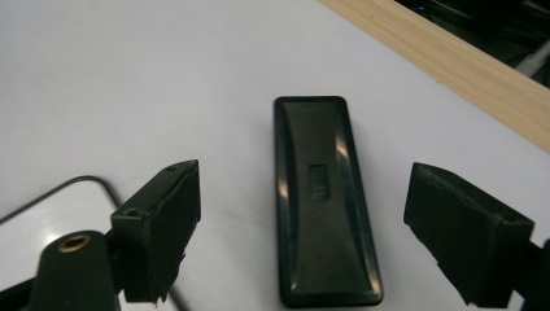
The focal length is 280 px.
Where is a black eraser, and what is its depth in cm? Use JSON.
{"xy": [324, 258], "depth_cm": 13.8}
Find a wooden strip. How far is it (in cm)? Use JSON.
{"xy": [454, 58], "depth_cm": 24.8}
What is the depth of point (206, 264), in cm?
16.2
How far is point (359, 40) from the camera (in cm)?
25.7
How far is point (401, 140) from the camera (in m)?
0.205
